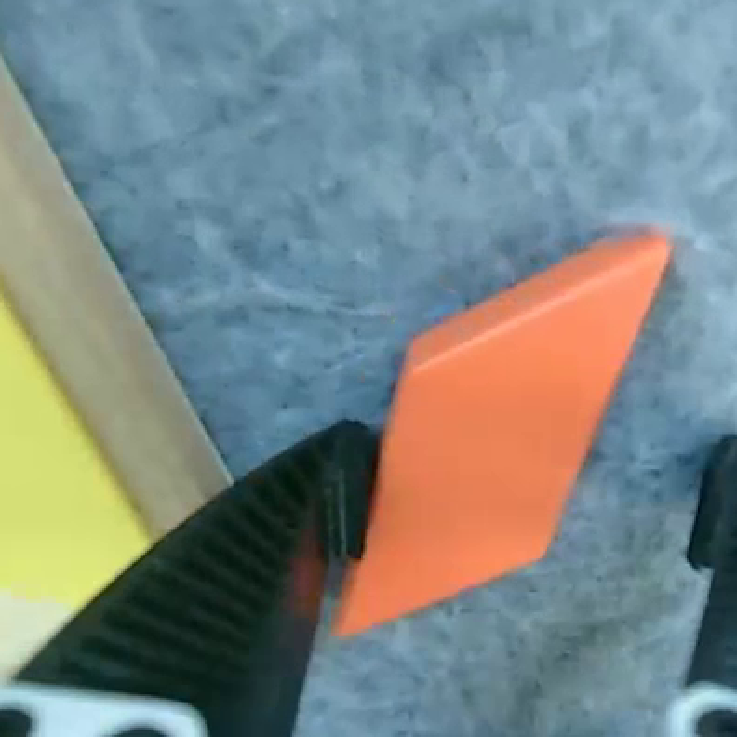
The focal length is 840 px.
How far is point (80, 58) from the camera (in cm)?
9.5
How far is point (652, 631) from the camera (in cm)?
13.1
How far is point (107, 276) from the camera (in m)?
0.100
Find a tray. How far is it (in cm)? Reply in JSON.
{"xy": [36, 216], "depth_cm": 9.4}
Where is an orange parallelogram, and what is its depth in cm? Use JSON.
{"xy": [520, 412], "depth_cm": 10.3}
